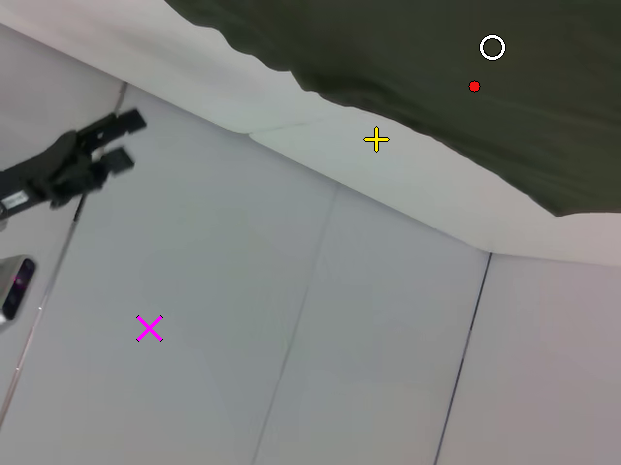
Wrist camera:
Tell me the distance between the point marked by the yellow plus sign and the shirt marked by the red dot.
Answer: 21.5 cm
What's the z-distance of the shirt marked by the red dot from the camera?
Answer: 47.3 cm
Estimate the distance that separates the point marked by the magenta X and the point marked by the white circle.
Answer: 58.8 cm
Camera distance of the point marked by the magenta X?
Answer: 80.6 cm
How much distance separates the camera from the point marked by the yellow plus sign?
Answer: 68.1 cm
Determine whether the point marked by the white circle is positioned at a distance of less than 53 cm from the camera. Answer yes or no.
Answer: yes
